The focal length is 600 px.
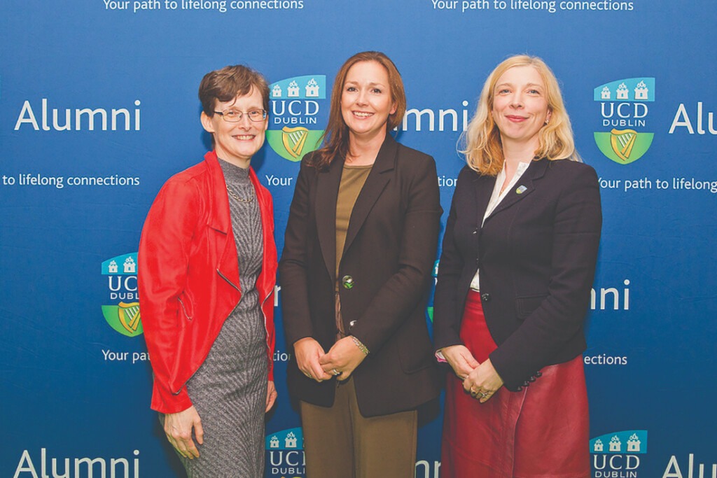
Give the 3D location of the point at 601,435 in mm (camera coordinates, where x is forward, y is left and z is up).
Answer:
(2684, -1081, -876)

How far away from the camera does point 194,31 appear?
2539 millimetres

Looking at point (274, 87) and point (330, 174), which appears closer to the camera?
point (330, 174)

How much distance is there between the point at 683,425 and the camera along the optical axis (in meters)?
2.67

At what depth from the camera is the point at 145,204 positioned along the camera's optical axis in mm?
2604

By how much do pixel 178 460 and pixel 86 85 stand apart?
168cm

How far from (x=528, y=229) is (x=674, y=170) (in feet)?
3.79

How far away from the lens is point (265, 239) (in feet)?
6.58

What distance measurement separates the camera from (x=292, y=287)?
2002mm

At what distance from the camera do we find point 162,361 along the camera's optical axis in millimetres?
1746

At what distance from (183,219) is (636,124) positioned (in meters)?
1.91

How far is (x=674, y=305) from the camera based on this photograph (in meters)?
2.62

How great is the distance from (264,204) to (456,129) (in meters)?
0.97

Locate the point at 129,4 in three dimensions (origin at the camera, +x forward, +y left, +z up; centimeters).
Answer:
(254, 96, 99)

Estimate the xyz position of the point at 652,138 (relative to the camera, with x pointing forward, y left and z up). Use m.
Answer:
(2.55, -1.24, 0.43)

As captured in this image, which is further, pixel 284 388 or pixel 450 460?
pixel 284 388

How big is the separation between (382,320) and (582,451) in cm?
77

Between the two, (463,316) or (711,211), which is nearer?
(463,316)

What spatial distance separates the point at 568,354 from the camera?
188 cm

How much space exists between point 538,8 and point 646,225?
1.04 metres

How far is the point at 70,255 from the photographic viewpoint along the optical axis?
2.62 m
